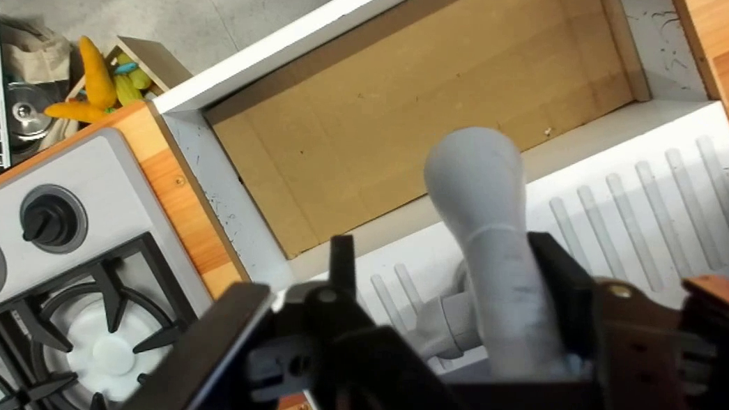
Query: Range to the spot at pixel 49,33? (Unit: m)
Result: approximately 0.982 metres
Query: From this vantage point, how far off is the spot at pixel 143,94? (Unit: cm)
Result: approximately 82.2 centimetres
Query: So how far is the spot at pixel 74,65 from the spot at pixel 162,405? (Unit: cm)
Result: approximately 103.3 centimetres
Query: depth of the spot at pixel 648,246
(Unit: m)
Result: approximately 0.327 metres
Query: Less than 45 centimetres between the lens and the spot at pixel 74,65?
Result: no
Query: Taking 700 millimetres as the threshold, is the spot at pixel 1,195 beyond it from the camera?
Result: no
